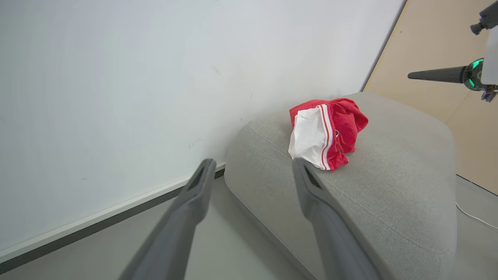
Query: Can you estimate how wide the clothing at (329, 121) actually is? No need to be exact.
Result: 143mm
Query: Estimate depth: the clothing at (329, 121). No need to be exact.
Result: 406mm
